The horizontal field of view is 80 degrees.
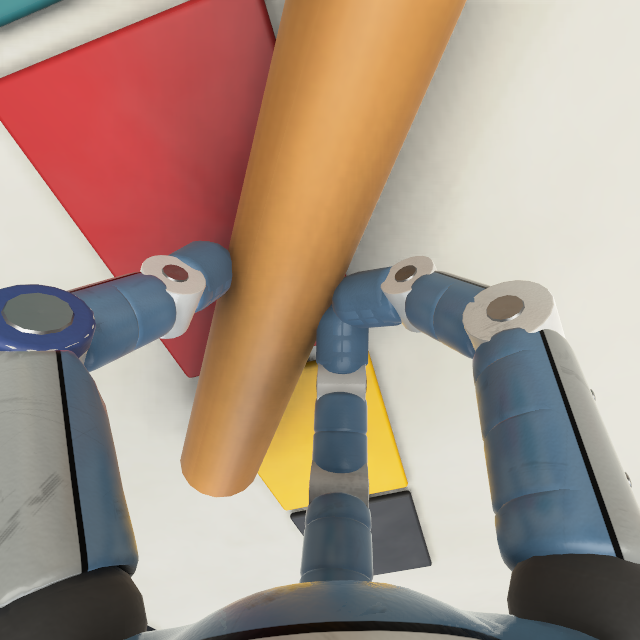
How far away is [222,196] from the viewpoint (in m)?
0.134

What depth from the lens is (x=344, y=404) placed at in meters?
0.121

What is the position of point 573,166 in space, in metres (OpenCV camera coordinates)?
(0.093, -0.056, 0.138)

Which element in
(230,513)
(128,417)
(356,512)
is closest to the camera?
(356,512)

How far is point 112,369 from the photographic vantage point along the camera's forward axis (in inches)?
7.37

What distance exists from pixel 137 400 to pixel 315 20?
0.618 feet

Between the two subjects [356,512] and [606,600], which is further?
[356,512]

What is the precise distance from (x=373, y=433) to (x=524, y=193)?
0.474ft

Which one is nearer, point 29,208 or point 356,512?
point 356,512

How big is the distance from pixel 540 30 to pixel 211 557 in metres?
0.387

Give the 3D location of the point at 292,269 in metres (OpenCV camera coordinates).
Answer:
(-0.008, -0.014, 0.108)

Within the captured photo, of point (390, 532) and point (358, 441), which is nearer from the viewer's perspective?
point (358, 441)

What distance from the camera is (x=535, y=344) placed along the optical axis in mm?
68

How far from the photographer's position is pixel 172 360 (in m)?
0.185

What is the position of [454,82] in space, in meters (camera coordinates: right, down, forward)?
(0.043, -0.076, 0.121)

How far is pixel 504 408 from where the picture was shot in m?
0.063

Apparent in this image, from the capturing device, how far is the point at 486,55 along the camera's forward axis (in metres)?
0.117

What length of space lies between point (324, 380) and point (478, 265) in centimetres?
8.7

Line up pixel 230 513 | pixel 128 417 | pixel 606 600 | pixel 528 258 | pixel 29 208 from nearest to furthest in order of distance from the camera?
pixel 606 600
pixel 29 208
pixel 528 258
pixel 128 417
pixel 230 513

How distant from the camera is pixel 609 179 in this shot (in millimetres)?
141

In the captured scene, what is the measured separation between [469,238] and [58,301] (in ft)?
0.461

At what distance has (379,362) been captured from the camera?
0.631 feet

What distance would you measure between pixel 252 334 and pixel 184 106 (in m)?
0.074
